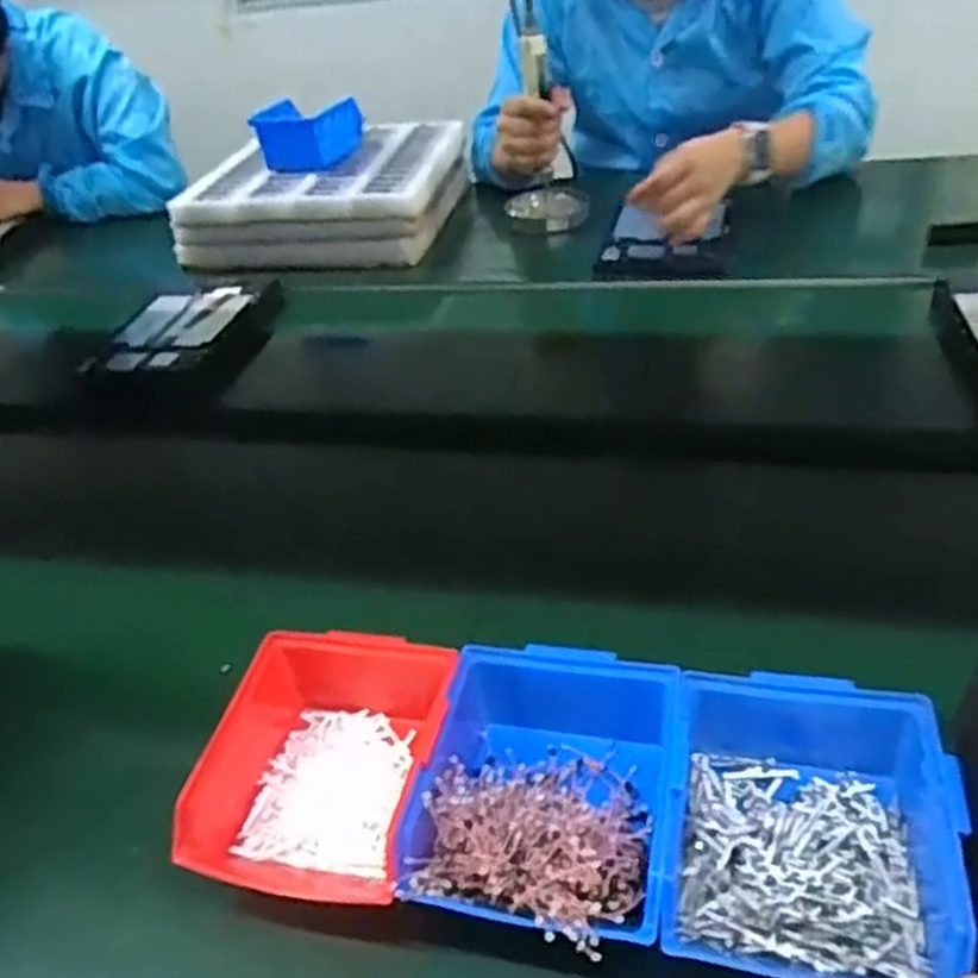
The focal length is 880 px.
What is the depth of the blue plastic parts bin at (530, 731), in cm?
44.7
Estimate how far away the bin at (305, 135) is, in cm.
122.9
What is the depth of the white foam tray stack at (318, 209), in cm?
125.8
